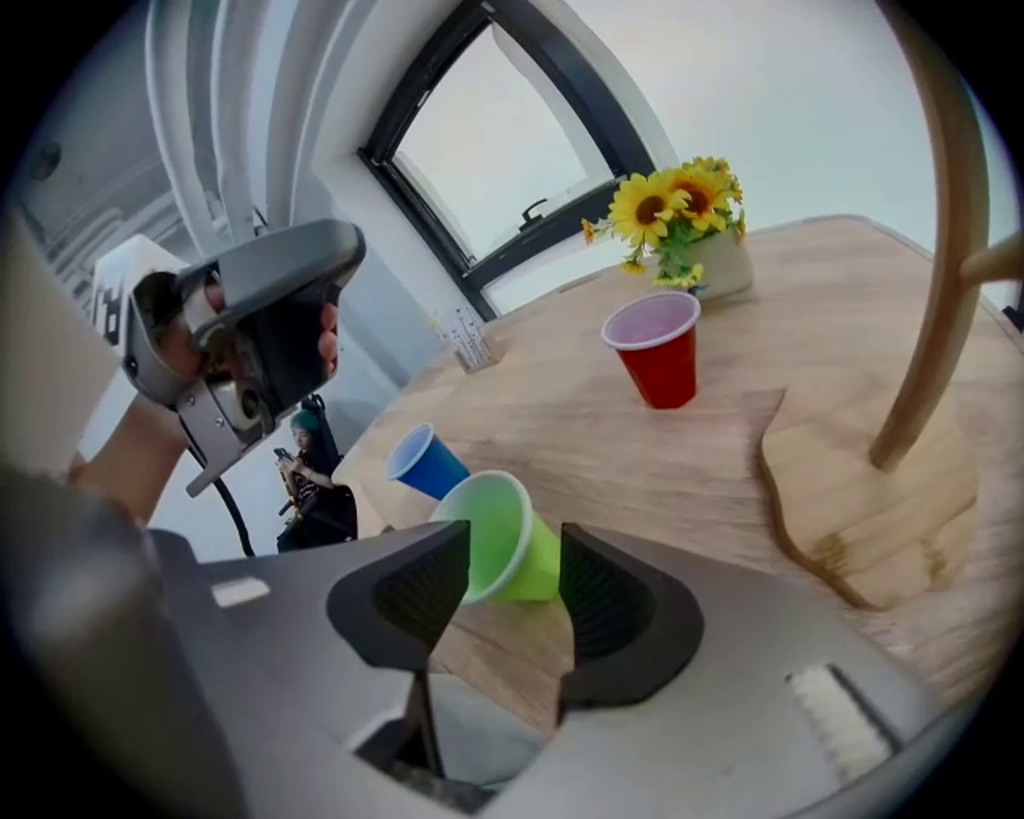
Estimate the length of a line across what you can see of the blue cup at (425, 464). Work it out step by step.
True span ≈ 5.6 cm
Endpoints: (404, 483), (446, 446)
Span in pixels = √((446 − 404)² + (483 − 446)²) = 56 px
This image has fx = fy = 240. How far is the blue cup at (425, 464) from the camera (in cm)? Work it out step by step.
Depth = focal length × true span / span in pixels = 240 × 5.6 / 56 = 24.0 cm
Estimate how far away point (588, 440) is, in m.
0.22
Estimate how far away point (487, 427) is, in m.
0.34
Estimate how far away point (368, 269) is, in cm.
96.4
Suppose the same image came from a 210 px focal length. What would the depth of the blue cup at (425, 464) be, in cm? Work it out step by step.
Depth = focal length × true span / span in pixels = 210 × 5.6 / 56 = 21.0 cm
